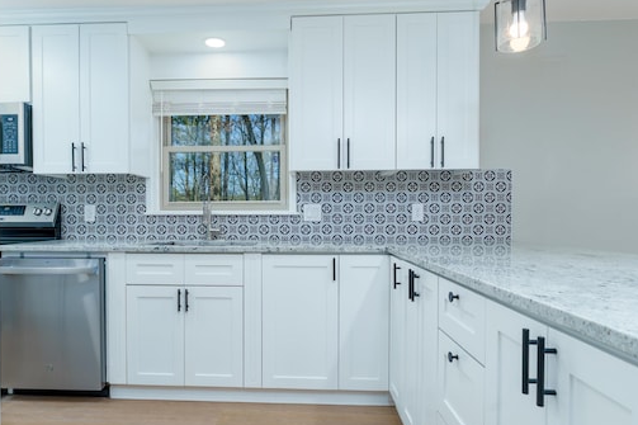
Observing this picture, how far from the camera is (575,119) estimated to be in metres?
2.82

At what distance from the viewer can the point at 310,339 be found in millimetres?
2300

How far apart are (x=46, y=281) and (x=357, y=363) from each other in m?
1.83

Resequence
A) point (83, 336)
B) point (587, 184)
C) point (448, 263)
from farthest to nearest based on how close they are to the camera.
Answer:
point (587, 184) > point (83, 336) > point (448, 263)

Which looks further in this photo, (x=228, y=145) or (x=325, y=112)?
(x=228, y=145)

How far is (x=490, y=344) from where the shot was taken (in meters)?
1.01

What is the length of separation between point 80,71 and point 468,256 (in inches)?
100

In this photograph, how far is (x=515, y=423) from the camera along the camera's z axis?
89cm

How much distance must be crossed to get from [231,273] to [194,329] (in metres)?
0.39

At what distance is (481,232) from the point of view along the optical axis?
2.81 m

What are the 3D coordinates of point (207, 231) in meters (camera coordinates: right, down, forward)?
(-0.76, 0.13, 2.74)

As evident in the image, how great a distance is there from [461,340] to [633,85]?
2619 millimetres

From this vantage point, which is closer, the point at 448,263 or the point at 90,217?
the point at 448,263

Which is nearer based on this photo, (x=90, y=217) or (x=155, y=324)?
(x=155, y=324)

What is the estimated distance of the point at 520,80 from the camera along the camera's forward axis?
9.29ft

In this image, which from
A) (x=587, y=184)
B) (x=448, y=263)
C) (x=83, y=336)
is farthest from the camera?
(x=587, y=184)

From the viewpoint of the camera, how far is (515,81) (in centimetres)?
283

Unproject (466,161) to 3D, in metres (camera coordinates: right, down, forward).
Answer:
(0.90, -0.31, 2.53)

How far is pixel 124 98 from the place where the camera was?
259cm

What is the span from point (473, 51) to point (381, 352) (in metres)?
1.87

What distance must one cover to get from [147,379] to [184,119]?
1810 millimetres

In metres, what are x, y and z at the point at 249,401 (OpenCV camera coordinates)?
(-0.41, 1.10, 2.31)

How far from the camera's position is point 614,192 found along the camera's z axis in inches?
111
